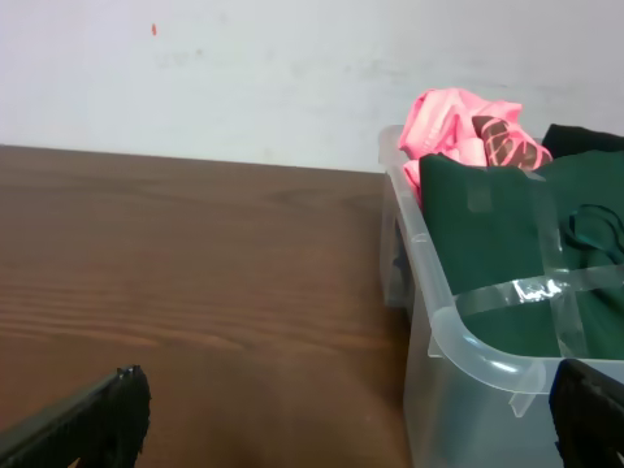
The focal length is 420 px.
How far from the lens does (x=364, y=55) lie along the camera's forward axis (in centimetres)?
54.0

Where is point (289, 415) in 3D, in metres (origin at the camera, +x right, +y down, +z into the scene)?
(-0.015, 0.119, 0.278)

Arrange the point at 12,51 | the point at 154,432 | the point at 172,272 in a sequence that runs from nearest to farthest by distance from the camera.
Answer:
the point at 154,432 → the point at 172,272 → the point at 12,51

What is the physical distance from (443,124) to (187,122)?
0.392 m

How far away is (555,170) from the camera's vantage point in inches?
9.51

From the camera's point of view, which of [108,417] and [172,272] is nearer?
[108,417]

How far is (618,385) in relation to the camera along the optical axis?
2.80 inches

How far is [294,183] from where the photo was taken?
0.571 meters

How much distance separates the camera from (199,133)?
1.970 ft

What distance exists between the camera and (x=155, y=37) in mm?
537

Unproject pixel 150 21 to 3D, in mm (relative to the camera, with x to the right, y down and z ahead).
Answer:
(-197, -260, 528)

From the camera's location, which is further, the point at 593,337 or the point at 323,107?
the point at 323,107

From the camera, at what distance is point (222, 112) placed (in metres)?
0.584

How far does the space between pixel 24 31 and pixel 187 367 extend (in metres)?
0.493

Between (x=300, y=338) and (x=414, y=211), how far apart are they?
0.151 m

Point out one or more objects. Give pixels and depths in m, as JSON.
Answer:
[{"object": "pink garment", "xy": [455, 124], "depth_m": 0.318}]

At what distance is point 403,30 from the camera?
52.3 centimetres

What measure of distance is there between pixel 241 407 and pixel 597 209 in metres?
0.248
